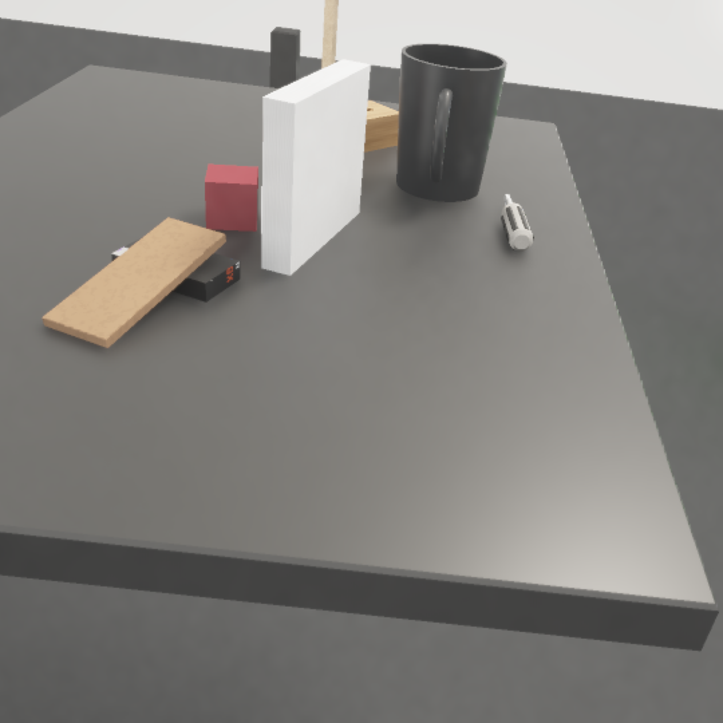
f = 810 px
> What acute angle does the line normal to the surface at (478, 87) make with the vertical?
About 87°
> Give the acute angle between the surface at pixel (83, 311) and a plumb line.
About 80°
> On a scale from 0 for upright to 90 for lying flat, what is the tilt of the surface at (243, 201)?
About 0°
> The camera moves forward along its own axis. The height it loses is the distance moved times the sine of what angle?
About 33°
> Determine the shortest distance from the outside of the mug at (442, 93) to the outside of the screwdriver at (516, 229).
About 2.7 centimetres
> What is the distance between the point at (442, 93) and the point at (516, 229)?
About 11.9 centimetres
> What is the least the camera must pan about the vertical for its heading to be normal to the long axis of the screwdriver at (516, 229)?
About 89°
